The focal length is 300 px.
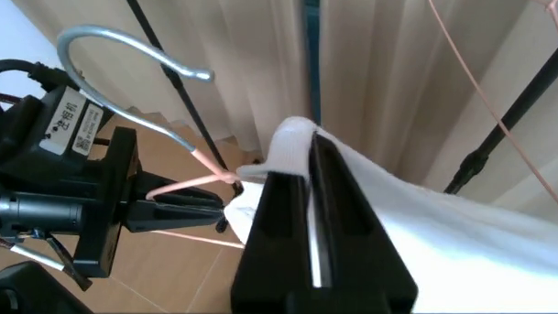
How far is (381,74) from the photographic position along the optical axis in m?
0.729

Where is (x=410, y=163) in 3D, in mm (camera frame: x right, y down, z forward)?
(461, 22, 1027)

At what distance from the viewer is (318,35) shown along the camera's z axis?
27.98 inches

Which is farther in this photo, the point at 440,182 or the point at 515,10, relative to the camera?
the point at 440,182

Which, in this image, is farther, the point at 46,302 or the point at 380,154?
the point at 380,154

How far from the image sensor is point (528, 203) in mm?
859

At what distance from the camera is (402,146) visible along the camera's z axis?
0.992m

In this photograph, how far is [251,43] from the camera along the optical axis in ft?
2.580

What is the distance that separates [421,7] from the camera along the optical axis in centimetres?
55.4

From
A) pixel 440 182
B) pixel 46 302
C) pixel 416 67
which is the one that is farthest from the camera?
pixel 440 182

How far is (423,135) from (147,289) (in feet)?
3.859

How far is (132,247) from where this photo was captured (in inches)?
50.50

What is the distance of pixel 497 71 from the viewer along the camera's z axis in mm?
601

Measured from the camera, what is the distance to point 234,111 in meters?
1.164

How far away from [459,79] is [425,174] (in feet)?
1.361

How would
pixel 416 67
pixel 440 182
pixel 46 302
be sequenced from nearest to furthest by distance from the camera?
pixel 46 302 → pixel 416 67 → pixel 440 182

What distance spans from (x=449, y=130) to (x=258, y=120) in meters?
0.621

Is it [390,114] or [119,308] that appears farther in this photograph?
[119,308]

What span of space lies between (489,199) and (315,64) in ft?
2.401

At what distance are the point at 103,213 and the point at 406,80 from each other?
27.38 inches

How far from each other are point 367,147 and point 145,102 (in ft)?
3.295

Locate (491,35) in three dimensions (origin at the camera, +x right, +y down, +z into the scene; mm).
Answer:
(408, -234, 556)

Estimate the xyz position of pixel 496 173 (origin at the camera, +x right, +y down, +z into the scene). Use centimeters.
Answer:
(66.1, 5.0, 88.6)
